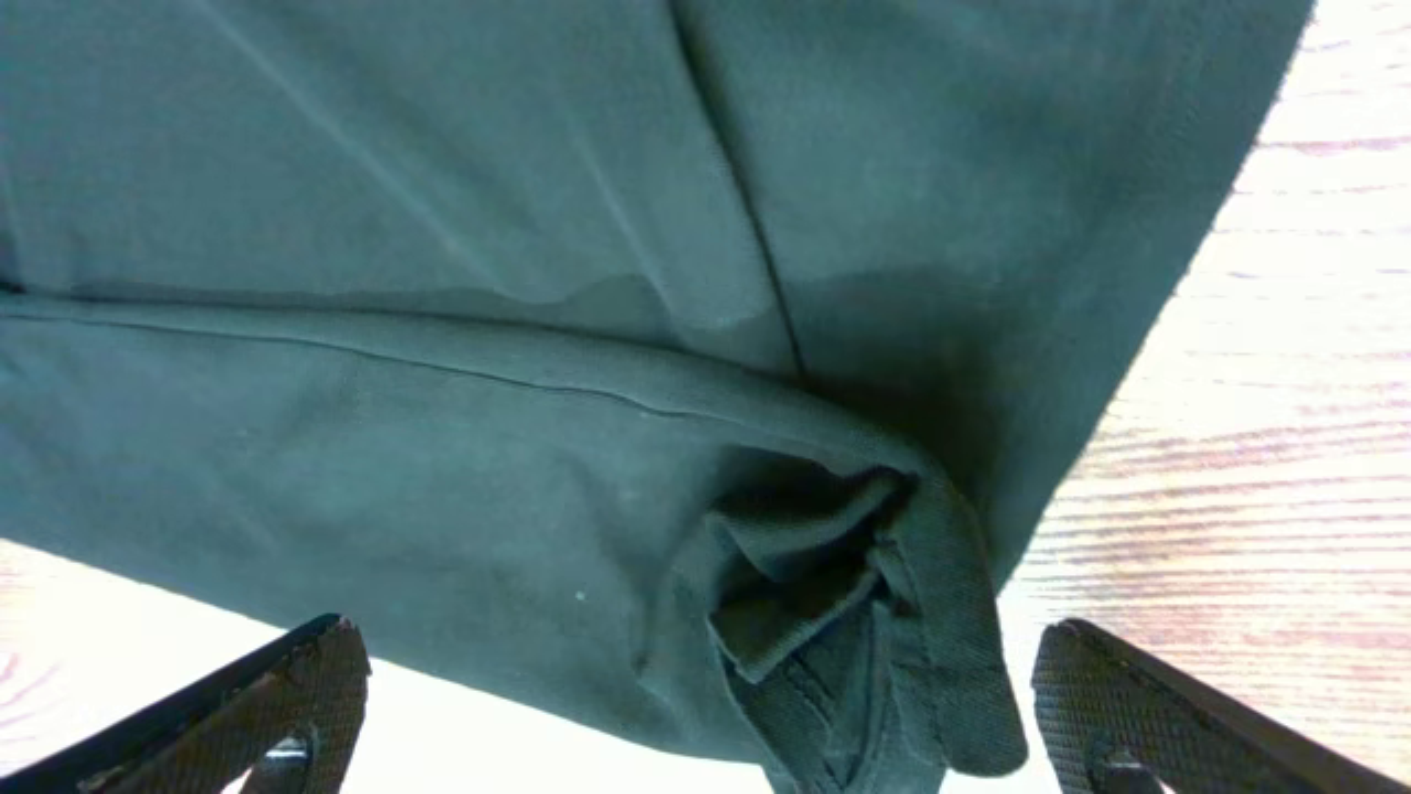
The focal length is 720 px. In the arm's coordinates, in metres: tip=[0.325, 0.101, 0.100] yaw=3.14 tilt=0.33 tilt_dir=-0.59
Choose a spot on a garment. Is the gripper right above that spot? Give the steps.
Garment: pixel (576, 323)
Spot straight below the gripper: (806, 435)
Error right in the picture ≈ -0.069 m
Error up in the picture ≈ 0.026 m
Picture right, in the arm's axes = (cos(yaw), sin(yaw)) = (cos(3.14), sin(3.14)) = (-1.000, 0.002)
Picture up, in the arm's axes = (-sin(yaw), cos(yaw)) = (-0.002, -1.000)
Move = error right × picture right + error up × picture up = -0.069 × (-1.000, 0.002) + 0.026 × (-0.002, -1.000) = (0.069, -0.026) m
Goal = tip + move = (0.325, 0.101) + (0.069, -0.026) = (0.394, 0.075) m
Length of the move = √(0.069² + (-0.026)²) = 0.074 m
Lined up (within 0.02 m)? 0.074 ≥ 0.02, so no
